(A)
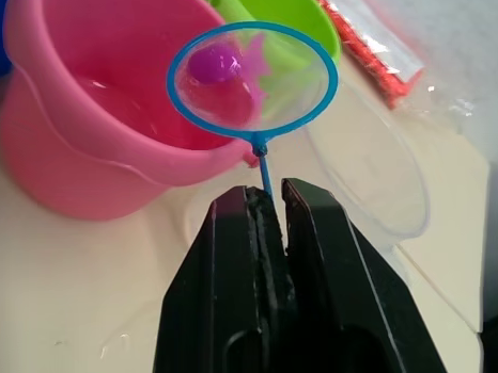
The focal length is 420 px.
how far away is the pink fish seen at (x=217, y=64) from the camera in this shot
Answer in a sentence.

That's 0.188m.

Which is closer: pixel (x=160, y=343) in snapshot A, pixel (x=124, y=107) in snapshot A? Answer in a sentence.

Pixel (x=160, y=343) in snapshot A sits closer.

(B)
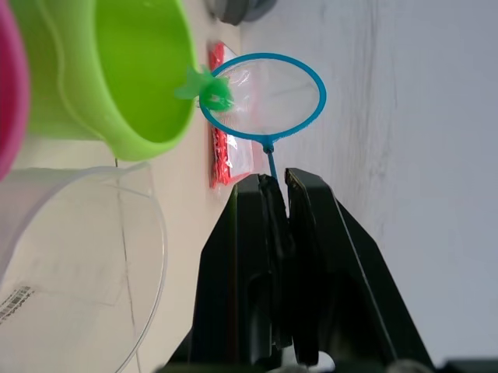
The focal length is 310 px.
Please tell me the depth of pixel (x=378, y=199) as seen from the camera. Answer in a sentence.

It's roughly 0.579m from the lens.

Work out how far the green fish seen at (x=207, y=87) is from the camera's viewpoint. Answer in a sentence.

It's 0.173m away.

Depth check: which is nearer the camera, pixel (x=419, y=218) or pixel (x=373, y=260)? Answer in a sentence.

Pixel (x=373, y=260) is nearer the lens.

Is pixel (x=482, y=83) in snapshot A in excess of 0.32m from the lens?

yes

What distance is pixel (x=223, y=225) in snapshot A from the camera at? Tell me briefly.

About 0.072m from the camera.

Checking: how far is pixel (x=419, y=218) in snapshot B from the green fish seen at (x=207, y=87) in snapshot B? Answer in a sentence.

I get 0.531m.

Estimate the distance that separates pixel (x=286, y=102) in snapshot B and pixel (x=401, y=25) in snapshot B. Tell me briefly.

Roughly 0.484m.

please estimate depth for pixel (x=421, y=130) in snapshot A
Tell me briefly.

0.554m, roughly.

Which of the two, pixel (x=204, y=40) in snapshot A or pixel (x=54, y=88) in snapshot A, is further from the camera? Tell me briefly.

Pixel (x=204, y=40) in snapshot A, I'd say.

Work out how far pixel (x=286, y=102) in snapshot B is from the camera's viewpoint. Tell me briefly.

Roughly 0.177m from the viewpoint.

